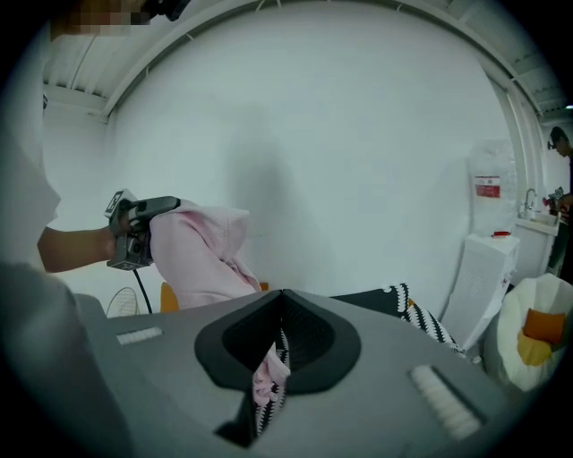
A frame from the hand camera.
**Question:** Report the depth value at the spot at pixel (x=324, y=156). Round it. Don't use digits.
**Answer:** Fifty-seven centimetres

**Question:** What is the depth value of the spot at pixel (x=327, y=237)? Round it. Don't use digits.
**Answer:** Sixty-five centimetres

**Question:** If I'm looking through this camera, how far away is the spot at pixel (x=280, y=156)? Round it. Don't use digits.
**Answer:** Sixty-one centimetres

